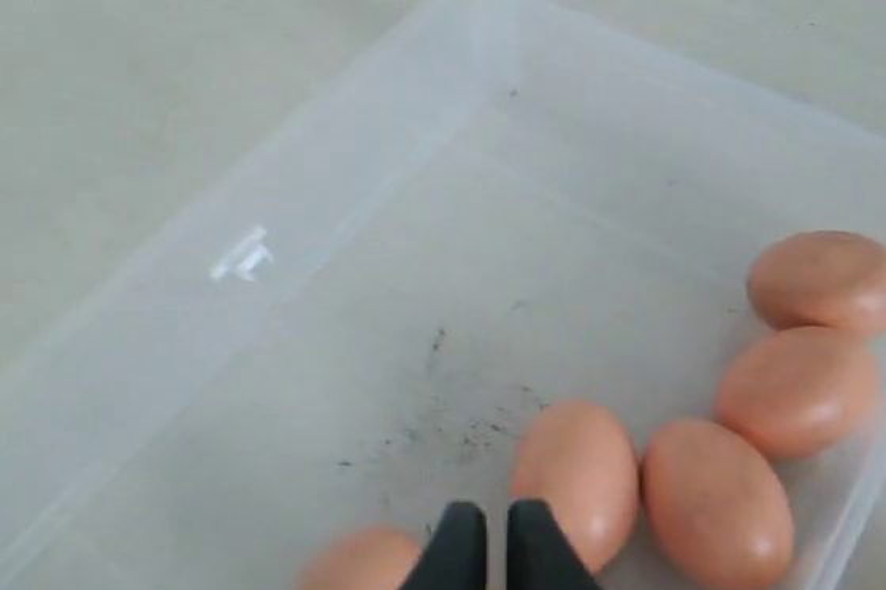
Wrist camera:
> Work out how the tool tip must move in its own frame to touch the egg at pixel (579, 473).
2.5 centimetres to the right, then 4.9 centimetres down, then 11.2 centimetres forward.
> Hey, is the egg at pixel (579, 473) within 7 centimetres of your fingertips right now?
No.
